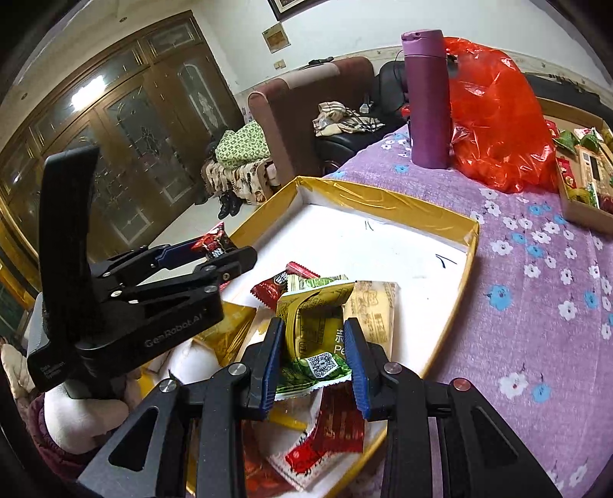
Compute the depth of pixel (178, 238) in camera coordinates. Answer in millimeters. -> Pixel (178, 238) sits about 2202mm away.
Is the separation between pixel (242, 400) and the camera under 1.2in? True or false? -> False.
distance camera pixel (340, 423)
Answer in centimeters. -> Close to 11.3cm.
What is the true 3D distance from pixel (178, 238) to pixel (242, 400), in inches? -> Roughly 100.9in.
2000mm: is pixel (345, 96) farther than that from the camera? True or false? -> False.
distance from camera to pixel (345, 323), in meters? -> Estimated at 0.117m.
